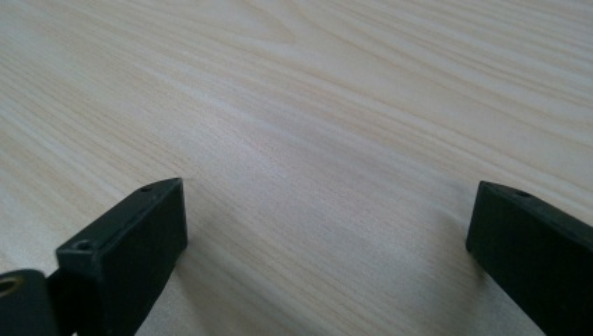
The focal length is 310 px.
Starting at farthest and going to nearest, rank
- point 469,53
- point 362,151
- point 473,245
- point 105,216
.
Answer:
point 469,53 → point 362,151 → point 473,245 → point 105,216

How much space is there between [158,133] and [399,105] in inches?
3.86

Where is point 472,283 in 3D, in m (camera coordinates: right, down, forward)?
(0.054, 0.036, 0.093)

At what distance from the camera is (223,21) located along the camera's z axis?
5.92 inches

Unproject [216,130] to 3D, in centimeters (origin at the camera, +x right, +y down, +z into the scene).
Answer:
(-3.2, -1.5, 12.0)

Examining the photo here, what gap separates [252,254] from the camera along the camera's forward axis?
0.098m

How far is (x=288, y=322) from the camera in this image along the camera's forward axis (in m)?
0.089

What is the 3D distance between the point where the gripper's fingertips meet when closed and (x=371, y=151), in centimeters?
2.4

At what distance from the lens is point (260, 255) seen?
0.098 meters

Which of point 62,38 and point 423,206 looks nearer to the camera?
point 423,206

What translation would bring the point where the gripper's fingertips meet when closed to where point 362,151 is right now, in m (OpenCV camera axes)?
(0.017, -0.013, 0.003)

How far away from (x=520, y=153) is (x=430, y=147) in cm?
3.4

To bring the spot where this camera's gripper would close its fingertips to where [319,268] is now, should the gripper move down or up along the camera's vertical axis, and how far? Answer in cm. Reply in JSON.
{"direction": "down", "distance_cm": 2.5}

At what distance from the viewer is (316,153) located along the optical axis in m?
0.115

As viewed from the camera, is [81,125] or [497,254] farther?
[81,125]

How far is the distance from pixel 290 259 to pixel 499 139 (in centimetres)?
9.4

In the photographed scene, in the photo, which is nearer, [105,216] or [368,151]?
[105,216]

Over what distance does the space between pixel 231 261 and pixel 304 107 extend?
0.217 feet

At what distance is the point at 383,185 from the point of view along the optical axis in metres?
0.109

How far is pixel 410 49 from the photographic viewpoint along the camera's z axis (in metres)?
0.141

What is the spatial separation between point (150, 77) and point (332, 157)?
0.088m

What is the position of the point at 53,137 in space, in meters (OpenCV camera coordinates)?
(-0.096, -0.012, 0.119)

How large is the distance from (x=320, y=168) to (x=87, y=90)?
0.107 meters

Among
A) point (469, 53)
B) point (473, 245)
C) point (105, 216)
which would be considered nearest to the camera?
point (105, 216)

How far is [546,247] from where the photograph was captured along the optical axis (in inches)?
2.48

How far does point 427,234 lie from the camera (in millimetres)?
101

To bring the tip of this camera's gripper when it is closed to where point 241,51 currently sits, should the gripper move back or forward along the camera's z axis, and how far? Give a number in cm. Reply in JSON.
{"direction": "forward", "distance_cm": 2.9}
